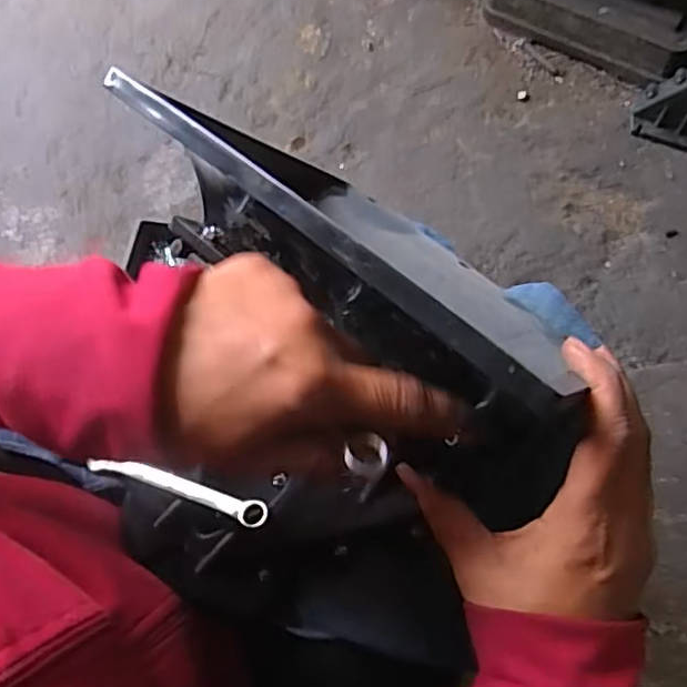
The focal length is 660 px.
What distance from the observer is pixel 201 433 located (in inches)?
9.12

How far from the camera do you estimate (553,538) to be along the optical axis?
0.263 m

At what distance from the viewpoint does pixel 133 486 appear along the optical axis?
0.397 m

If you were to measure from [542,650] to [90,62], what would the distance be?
1.173 m

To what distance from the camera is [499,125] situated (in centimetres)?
102.4

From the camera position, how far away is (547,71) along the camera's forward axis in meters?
1.056

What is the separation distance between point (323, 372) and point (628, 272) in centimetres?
81.4

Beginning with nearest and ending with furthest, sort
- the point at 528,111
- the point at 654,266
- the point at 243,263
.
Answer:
the point at 243,263 < the point at 654,266 < the point at 528,111

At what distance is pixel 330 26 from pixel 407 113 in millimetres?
258

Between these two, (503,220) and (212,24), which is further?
(212,24)

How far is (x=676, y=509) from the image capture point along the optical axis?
2.622ft

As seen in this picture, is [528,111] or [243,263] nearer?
[243,263]

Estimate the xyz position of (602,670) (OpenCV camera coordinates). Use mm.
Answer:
(101, 128, 257)

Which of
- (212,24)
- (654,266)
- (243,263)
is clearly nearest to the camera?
(243,263)

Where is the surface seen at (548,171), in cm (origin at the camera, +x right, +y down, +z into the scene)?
(31.2, -26.1, 99.2)

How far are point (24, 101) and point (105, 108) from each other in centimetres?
13.7

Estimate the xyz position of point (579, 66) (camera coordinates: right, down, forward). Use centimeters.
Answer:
(38.2, -44.8, 105.4)

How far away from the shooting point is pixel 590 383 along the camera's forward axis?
263 mm

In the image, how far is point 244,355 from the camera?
231 mm

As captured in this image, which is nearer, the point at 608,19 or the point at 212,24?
the point at 608,19

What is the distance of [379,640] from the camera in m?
0.371

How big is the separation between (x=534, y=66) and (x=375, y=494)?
0.945 meters

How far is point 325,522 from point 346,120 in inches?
33.62
